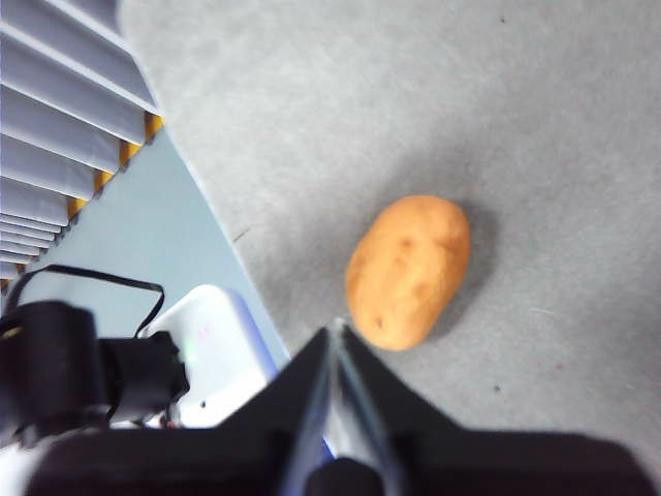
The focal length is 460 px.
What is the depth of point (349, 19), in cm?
35.5
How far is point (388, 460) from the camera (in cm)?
7.2
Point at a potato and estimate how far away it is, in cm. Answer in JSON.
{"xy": [409, 262], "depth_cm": 24.3}
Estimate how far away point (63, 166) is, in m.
1.49
